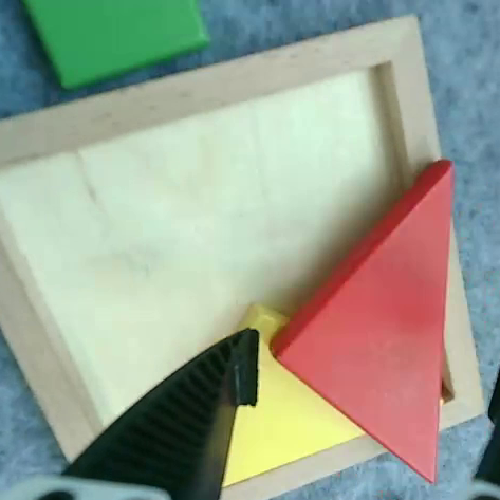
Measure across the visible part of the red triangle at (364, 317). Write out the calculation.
Actual span ≈ 4.1 cm
Edge pixels: (294, 314), (444, 322)
Apparent span = √((444 - 294)² + (322 - 314)²) = 150 px
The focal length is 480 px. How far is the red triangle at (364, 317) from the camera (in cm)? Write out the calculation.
Distance = focal length · actual span / apparent span = 480 · 4.1 / 150 = 13.1 cm
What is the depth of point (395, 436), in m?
0.14
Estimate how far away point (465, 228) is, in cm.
14.5
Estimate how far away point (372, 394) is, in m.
0.13
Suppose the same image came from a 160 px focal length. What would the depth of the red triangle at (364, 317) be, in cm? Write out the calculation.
Distance = focal length · actual span / apparent span = 160 · 4.1 / 150 = 4.4 cm
